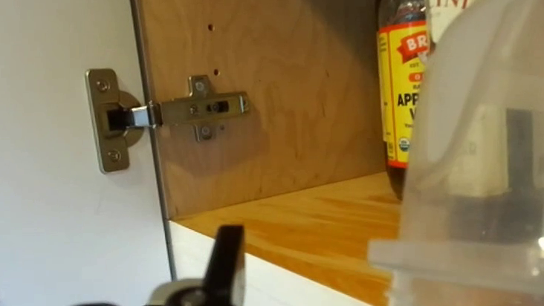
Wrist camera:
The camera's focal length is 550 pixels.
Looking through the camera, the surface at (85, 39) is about 34 centimeters away.
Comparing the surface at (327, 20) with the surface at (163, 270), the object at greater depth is the surface at (327, 20).
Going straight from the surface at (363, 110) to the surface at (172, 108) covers 18 centimeters.
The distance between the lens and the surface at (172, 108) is 37 centimeters.
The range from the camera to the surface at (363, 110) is 48 centimeters.
